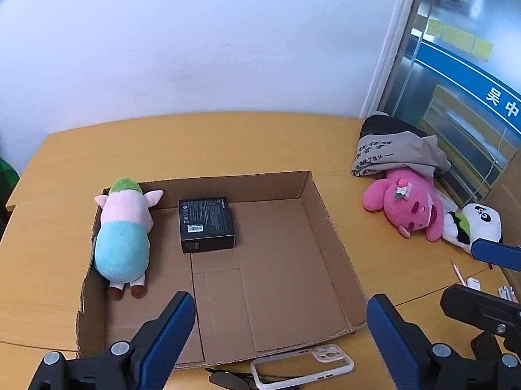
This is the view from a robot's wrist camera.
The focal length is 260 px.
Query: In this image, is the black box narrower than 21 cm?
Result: Yes.
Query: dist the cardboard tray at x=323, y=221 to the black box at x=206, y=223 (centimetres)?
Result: About 21.5 cm apart.
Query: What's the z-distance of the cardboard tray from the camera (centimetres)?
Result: 49.1 cm from the camera.
